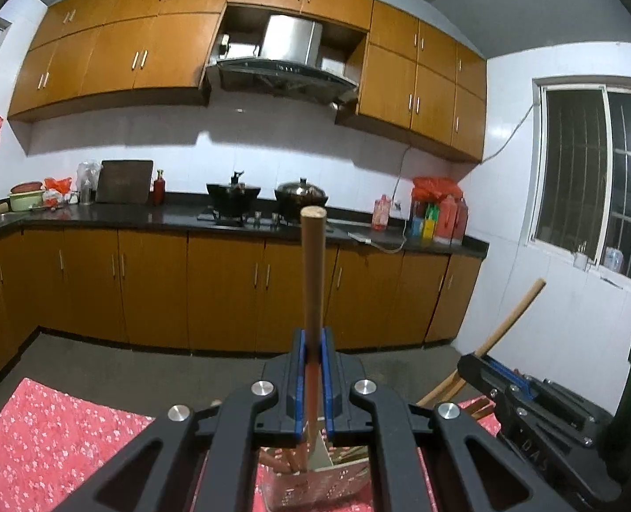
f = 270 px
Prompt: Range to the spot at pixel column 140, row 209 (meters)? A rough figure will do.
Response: 1.32

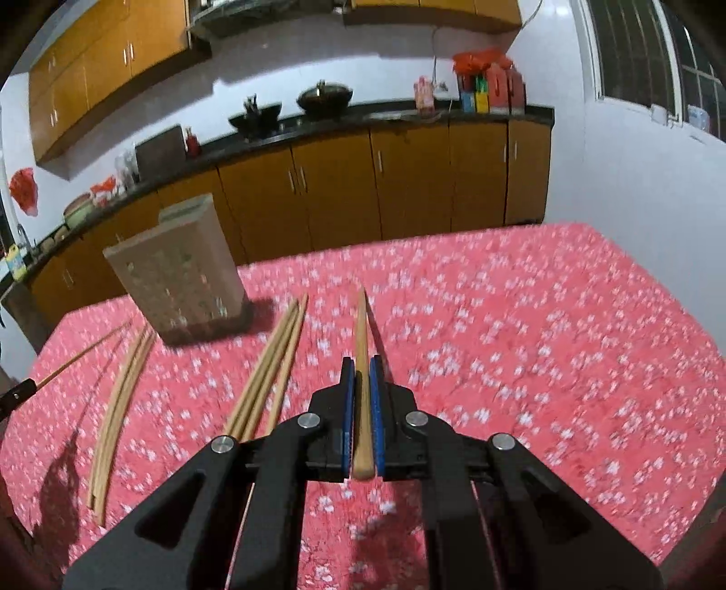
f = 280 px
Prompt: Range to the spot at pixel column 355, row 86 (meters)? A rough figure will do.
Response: 1.44

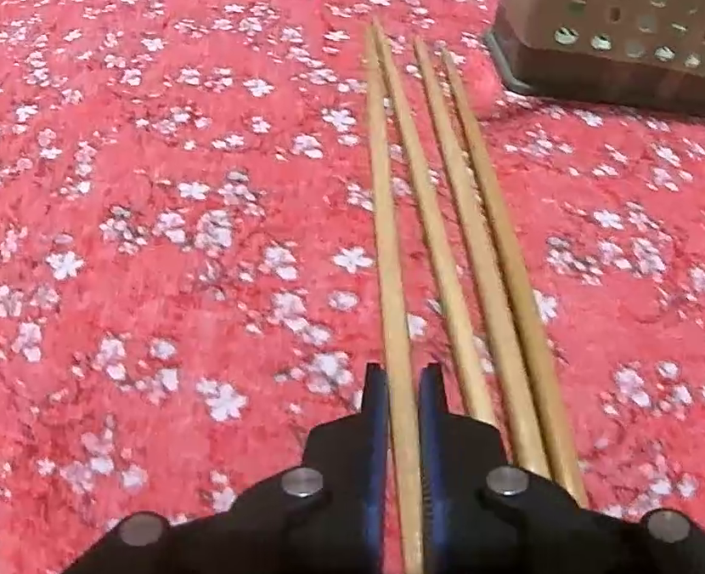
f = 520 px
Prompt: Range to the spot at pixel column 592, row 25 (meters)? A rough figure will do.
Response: 0.18

